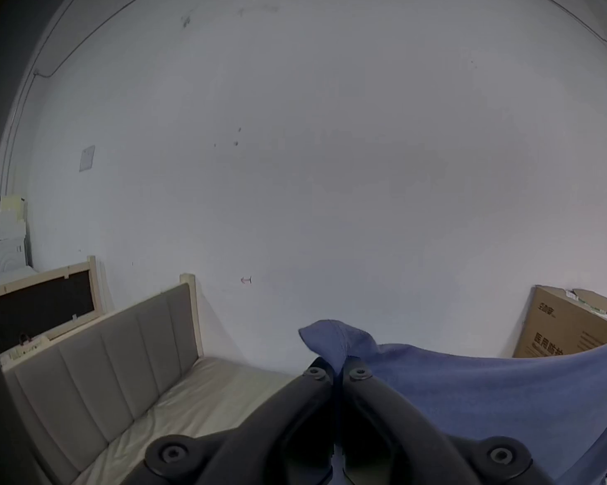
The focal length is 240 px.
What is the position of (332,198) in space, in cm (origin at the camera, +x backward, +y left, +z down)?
(-83.6, -10.2, -16.1)

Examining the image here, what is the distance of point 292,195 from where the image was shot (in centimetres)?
86.9

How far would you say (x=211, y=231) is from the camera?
3.148ft

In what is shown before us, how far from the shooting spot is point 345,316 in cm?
86.4

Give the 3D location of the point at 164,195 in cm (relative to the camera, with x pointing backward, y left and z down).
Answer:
(-100.7, 67.6, -22.8)

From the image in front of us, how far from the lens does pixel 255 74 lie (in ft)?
2.808

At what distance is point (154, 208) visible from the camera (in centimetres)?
102.9

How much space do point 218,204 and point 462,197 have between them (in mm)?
963

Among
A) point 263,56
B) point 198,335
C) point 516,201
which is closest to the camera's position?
point 516,201

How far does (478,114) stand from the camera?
66.7cm

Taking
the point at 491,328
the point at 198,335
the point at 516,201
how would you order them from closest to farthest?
the point at 516,201 < the point at 491,328 < the point at 198,335

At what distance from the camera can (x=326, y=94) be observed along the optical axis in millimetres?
802

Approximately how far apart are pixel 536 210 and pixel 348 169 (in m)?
0.826

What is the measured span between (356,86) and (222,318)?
1123 millimetres

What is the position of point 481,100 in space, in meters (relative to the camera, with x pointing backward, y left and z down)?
(-0.654, -0.695, -0.607)

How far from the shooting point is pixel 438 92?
2.292 feet

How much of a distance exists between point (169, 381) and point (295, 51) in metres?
1.450

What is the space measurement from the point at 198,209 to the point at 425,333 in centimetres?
108.1

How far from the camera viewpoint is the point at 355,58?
0.758 metres

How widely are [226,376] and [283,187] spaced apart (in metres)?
0.810

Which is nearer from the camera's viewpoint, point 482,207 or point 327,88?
point 482,207

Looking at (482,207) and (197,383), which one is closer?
(482,207)
